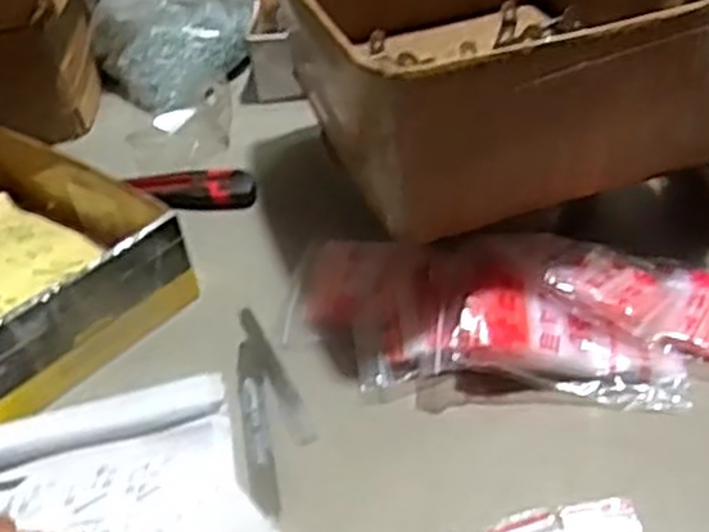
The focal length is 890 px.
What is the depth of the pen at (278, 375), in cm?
58.3
